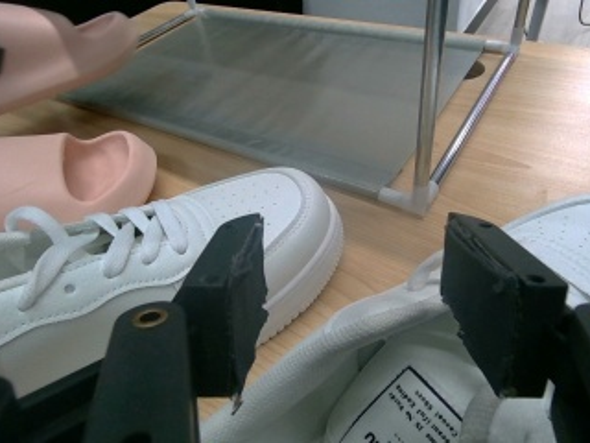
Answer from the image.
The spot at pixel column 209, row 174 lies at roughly 35 cm from the camera.
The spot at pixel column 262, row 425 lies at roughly 13 cm from the camera.
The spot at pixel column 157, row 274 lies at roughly 18 cm from the camera.
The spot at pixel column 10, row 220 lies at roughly 19 cm from the camera.
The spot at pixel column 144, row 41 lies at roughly 58 cm from the camera.
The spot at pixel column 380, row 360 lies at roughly 16 cm from the camera.
